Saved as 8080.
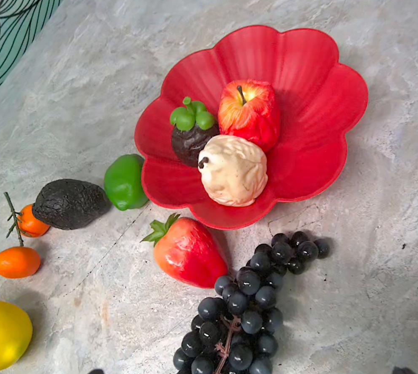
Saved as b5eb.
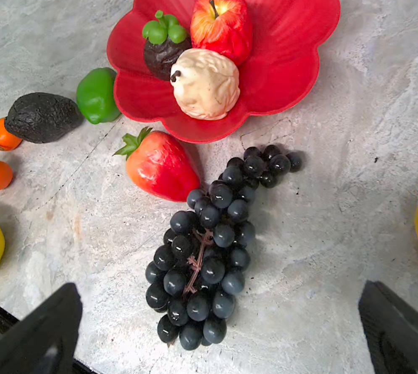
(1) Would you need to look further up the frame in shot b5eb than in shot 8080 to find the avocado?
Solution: yes
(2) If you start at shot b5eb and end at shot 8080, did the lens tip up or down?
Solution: up
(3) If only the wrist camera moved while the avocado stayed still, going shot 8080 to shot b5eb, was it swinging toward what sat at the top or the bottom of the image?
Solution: the bottom
